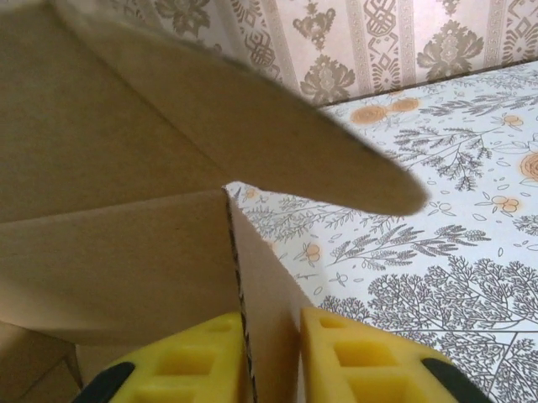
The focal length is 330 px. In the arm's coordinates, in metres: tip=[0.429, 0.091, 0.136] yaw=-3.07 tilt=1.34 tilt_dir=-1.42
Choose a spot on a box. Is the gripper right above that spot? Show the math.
Box: at (128, 248)
Going straight down, the gripper lands at: (275, 326)
Offset right in the picture ≈ -0.039 m
Offset up in the picture ≈ 0.020 m
Picture right, in the arm's axes = (cos(yaw), sin(yaw)) = (cos(-3.07), sin(-3.07)) = (-0.997, -0.072)
Picture up, in the arm's axes = (-sin(yaw), cos(yaw)) = (0.072, -0.997)
Move = offset right × picture right + offset up × picture up = -0.039 × (-0.997, -0.072) + 0.020 × (0.072, -0.997) = (0.040, -0.017) m
Goal = tip + move = (0.429, 0.091) + (0.040, -0.017) = (0.469, 0.074) m
Distance to move = √(0.040² + (-0.017)²) = 0.043 m
Lined up (within 0.02 m)? 0.043 ≥ 0.02, so no
